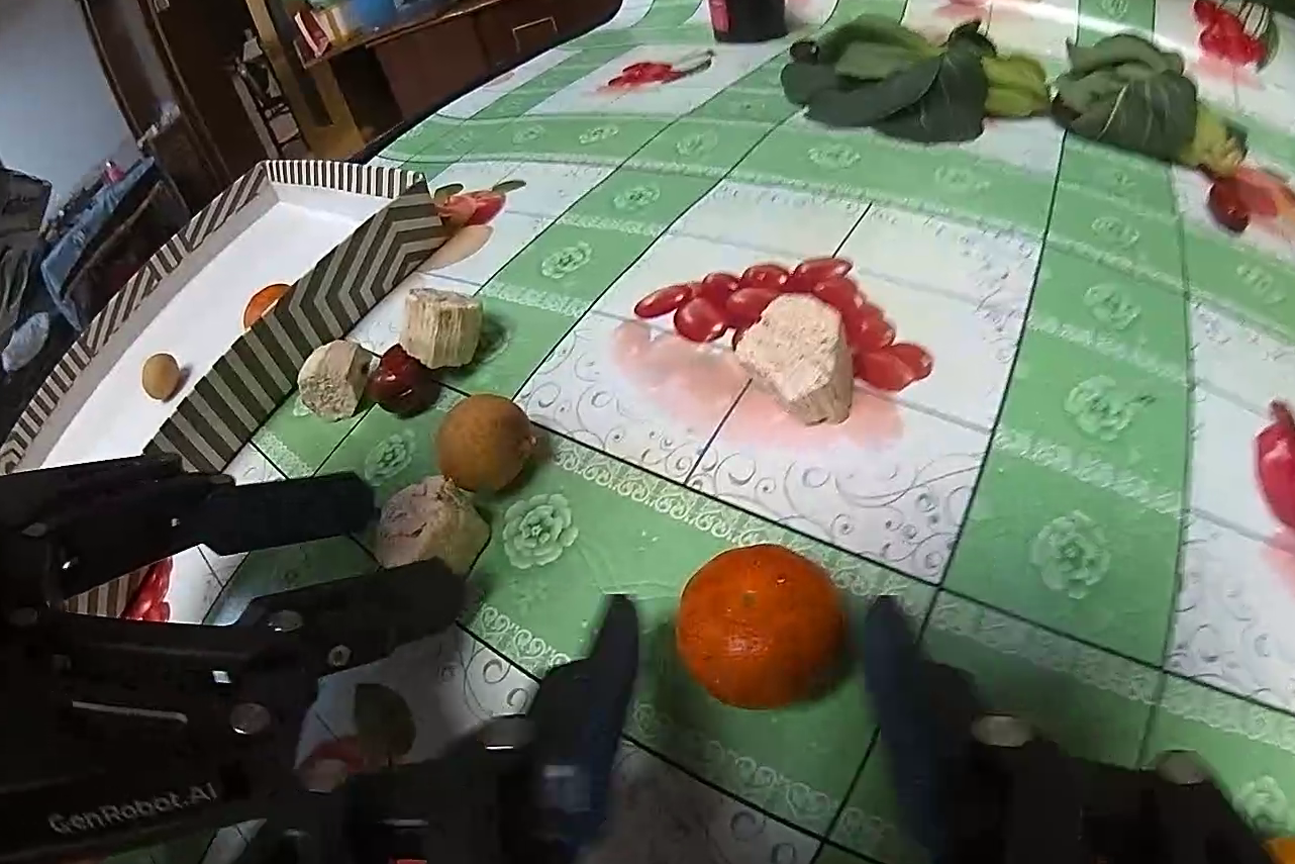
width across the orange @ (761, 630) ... 3cm.
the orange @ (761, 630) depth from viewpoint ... 11cm.
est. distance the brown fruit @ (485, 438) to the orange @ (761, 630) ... 9cm.
